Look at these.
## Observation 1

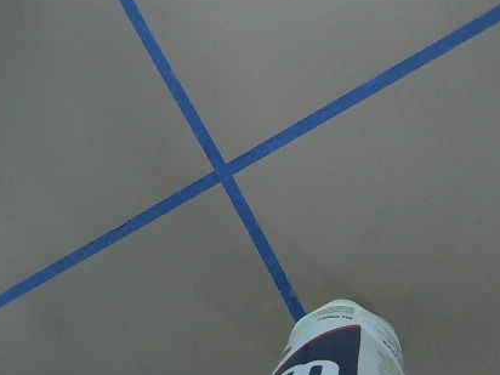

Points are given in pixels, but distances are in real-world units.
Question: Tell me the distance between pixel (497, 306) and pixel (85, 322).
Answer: 30.8 centimeters

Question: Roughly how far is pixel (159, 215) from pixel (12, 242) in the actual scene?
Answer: 13.3 centimeters

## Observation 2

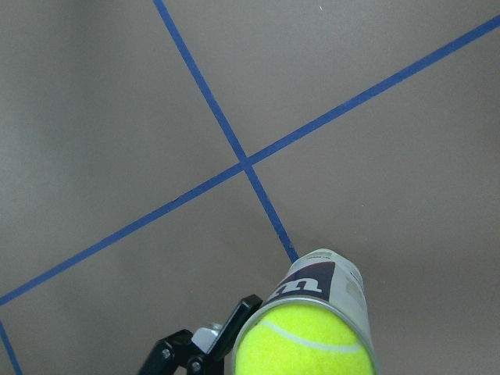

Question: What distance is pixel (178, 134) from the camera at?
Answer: 42.3 centimeters

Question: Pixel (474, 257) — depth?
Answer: 35.5 centimeters

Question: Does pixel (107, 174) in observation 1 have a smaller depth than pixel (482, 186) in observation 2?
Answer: No

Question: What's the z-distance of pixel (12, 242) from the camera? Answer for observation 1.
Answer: 46.0 centimeters

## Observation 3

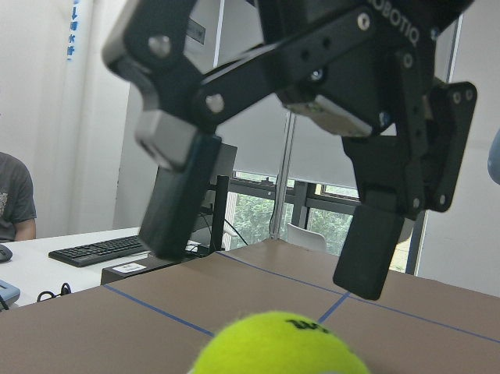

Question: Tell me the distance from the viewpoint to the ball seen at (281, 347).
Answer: 13.1 centimeters

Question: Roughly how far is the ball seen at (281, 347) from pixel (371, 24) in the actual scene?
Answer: 11.5 centimeters

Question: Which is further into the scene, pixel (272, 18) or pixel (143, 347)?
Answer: Pixel (143, 347)

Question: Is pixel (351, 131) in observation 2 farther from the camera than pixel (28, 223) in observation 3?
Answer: No

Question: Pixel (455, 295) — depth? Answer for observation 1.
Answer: 39.5 centimeters

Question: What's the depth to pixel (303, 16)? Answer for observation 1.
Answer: 41.0 centimeters

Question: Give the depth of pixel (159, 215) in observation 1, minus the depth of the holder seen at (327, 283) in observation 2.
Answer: 25.3 centimeters

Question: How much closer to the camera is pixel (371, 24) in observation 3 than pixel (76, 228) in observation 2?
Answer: 33.7 centimeters

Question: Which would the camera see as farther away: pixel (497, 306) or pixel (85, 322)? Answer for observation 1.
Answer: Pixel (85, 322)

